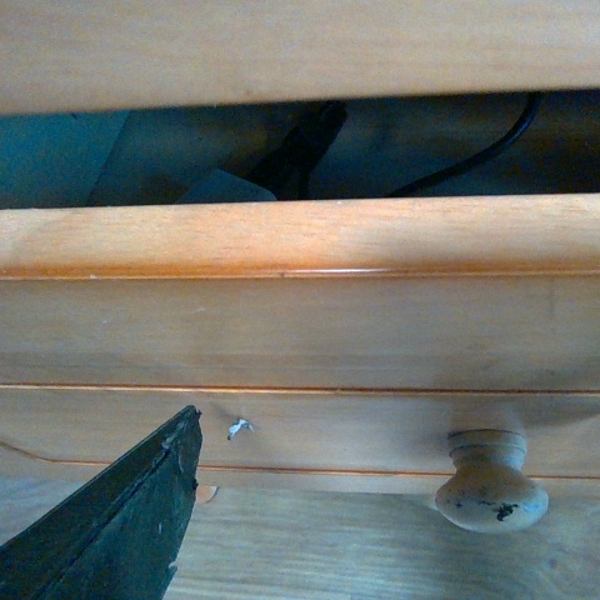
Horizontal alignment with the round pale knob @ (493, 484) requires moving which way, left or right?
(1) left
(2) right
2
